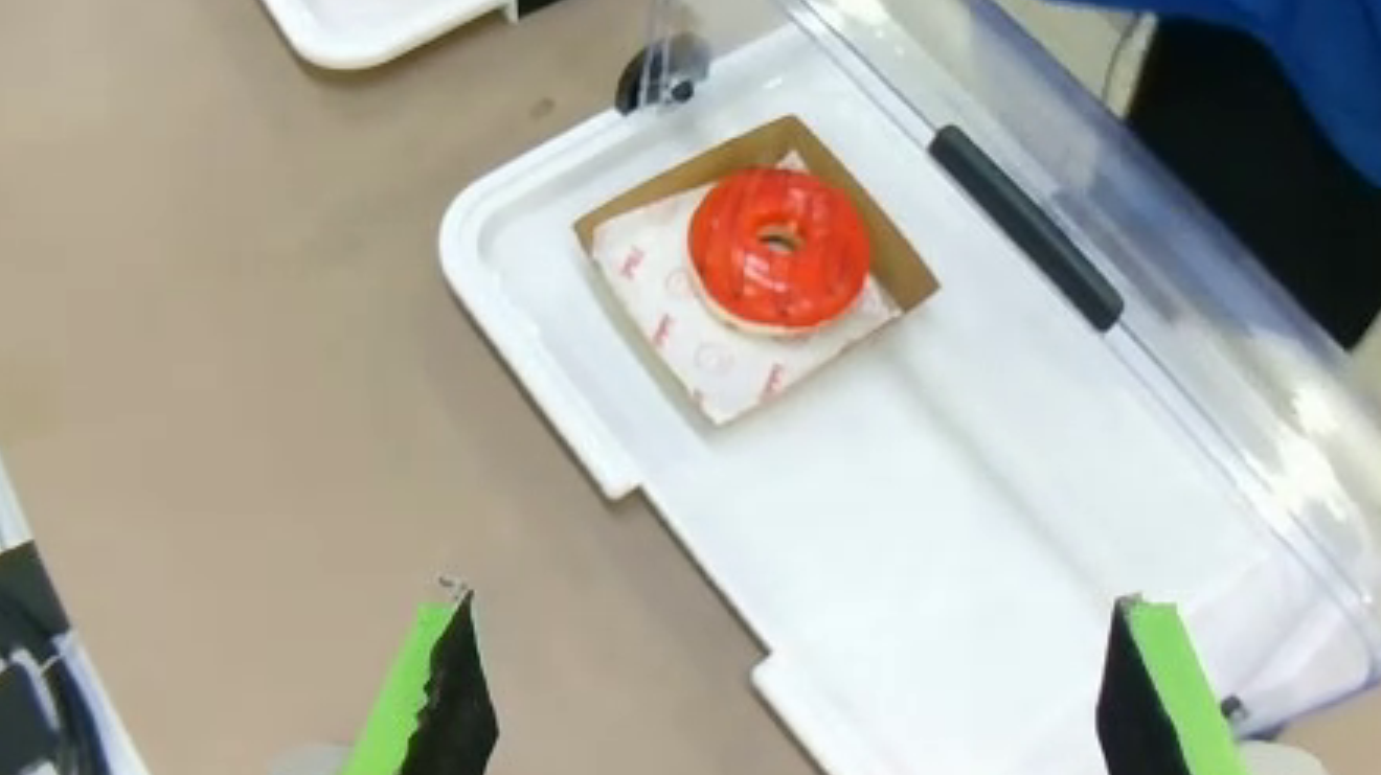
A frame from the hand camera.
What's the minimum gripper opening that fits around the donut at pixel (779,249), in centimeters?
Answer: 9.1 cm.
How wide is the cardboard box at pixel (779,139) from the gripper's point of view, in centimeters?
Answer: 14.3 cm.
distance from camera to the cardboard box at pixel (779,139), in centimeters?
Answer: 60.7 cm.
